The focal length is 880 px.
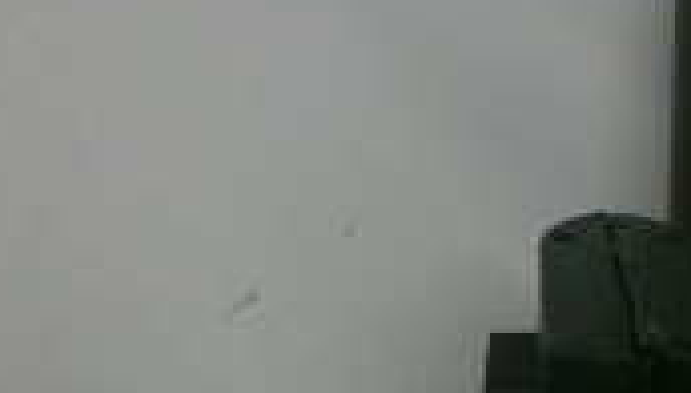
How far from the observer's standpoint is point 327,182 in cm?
13.6

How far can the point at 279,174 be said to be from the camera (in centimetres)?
13.8

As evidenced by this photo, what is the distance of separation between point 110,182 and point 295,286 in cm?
3.4

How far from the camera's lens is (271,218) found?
0.14 meters

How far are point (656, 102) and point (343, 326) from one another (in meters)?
0.06

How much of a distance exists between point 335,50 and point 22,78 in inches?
1.98

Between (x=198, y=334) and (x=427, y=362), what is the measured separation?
0.03 metres

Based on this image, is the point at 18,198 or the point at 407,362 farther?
the point at 18,198

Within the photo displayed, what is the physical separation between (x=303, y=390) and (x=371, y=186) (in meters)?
0.03

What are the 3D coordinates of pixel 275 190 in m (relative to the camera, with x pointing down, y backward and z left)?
(-0.001, -0.138, 0.010)

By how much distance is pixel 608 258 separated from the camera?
3.46 inches

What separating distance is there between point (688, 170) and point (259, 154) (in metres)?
0.07

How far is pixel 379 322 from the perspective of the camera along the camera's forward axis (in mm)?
127

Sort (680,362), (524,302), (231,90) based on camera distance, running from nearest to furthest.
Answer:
1. (680,362)
2. (524,302)
3. (231,90)

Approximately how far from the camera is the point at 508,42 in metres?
0.14

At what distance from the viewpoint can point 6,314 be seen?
0.14m

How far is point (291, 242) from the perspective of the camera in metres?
0.13

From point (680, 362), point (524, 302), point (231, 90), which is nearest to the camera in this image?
point (680, 362)

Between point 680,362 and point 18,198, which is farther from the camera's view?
point 18,198

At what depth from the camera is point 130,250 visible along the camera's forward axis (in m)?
0.14

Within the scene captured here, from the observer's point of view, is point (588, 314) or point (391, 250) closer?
point (588, 314)

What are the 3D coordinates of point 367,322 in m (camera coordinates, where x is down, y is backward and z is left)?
(0.018, -0.128, -0.004)

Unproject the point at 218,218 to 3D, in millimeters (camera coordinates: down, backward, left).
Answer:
(4, -138, 18)
